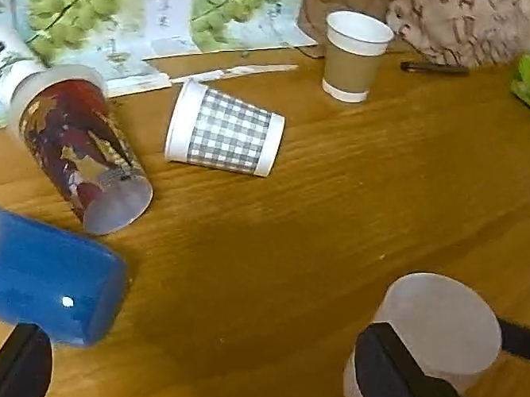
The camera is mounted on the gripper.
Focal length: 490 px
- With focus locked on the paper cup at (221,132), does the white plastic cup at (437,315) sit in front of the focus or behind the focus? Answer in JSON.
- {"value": "in front of the focus"}
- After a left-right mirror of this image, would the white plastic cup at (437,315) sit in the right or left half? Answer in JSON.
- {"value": "left"}
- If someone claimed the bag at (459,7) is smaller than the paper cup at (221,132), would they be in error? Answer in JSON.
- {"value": "yes"}
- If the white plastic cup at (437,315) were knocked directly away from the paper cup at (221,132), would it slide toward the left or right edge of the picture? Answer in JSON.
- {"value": "right"}
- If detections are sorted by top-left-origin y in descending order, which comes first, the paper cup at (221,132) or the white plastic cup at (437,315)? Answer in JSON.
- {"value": "the white plastic cup"}
